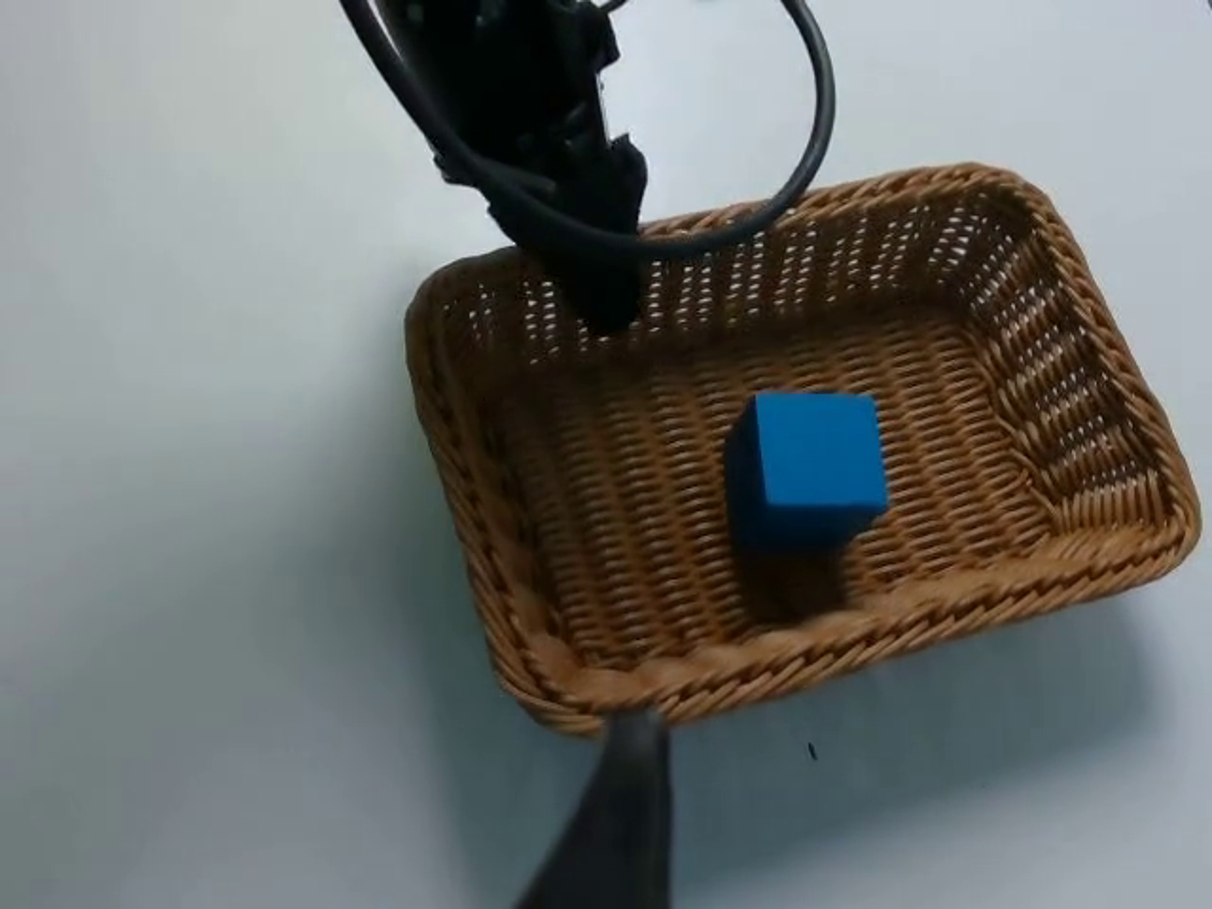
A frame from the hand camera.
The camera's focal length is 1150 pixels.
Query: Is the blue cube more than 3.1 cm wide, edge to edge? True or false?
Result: True
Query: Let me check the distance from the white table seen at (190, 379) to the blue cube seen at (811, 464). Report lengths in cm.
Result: 25.8
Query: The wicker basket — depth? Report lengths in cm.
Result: 46.5
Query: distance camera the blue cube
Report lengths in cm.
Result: 44.6
